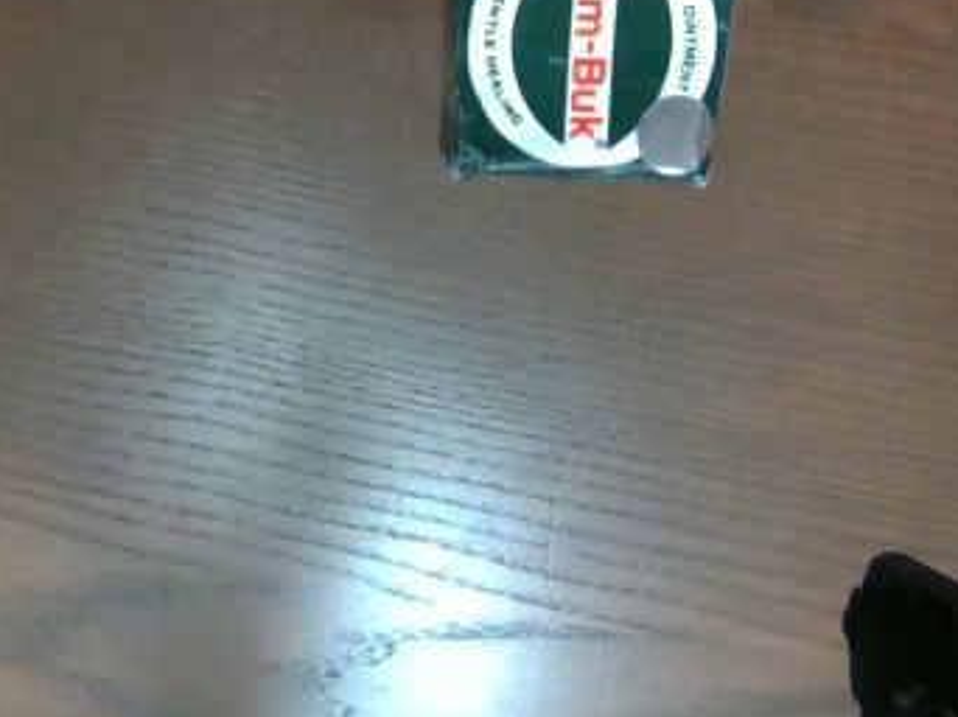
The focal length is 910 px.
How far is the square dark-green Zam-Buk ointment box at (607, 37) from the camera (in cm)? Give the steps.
Actual size: about 6.0 cm
Edge pixels: (457, 25), (725, 47)
Size in pixels = sqrt((725 - 457)^2 + (47 - 25)^2) = 269 px
Depth = focal length * actual size / size in pixels = 910 * 6.0 / 269 = 20.3 cm
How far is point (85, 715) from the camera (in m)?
0.288
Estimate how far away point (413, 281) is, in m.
0.244
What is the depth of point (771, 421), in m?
0.253
